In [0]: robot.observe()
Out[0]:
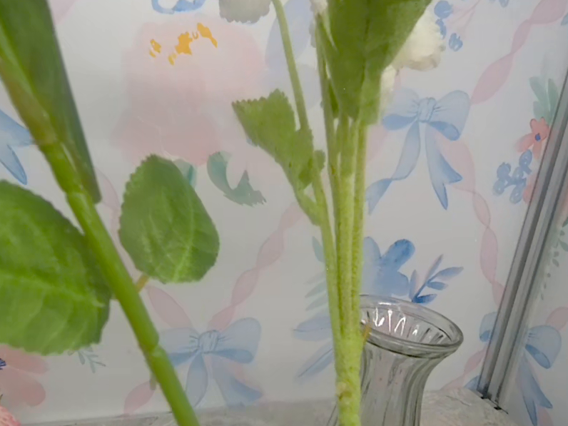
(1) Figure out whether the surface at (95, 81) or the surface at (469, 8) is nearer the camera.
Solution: surface at (95, 81)
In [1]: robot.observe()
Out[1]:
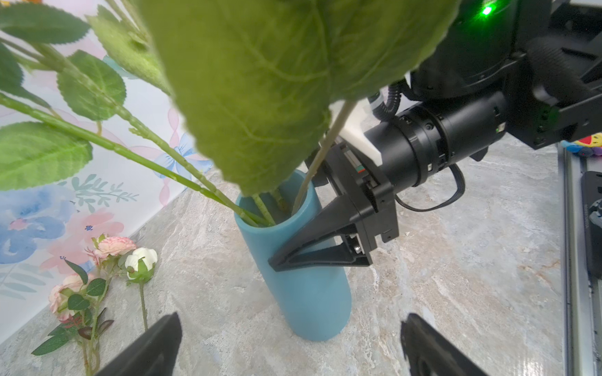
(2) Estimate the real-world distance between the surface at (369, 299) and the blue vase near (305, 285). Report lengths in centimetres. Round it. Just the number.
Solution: 16
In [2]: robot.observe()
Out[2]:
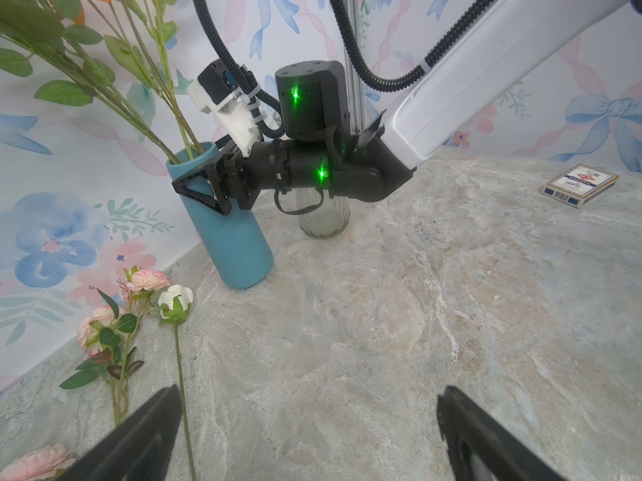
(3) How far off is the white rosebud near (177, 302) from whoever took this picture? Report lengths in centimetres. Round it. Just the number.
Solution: 42
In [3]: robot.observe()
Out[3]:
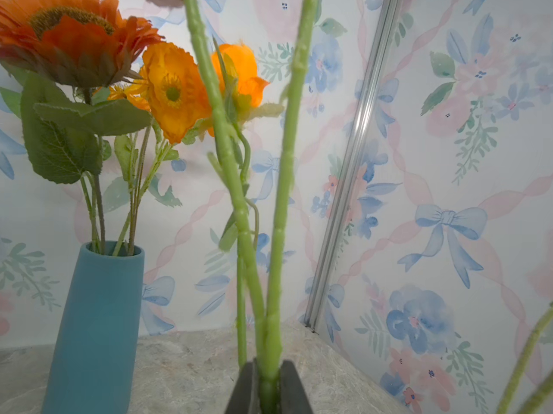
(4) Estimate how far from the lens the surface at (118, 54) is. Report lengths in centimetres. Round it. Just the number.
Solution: 17
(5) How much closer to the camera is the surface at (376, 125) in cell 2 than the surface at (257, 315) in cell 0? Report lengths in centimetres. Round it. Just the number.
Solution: 34
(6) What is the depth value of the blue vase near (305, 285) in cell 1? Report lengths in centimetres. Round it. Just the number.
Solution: 22
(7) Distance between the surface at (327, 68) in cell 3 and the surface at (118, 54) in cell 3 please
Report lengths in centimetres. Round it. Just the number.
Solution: 68
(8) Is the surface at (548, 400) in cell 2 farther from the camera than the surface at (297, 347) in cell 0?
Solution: No
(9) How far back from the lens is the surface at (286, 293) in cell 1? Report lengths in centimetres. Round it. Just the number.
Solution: 23
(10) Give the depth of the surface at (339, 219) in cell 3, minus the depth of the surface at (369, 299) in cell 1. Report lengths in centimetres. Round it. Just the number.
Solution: 52
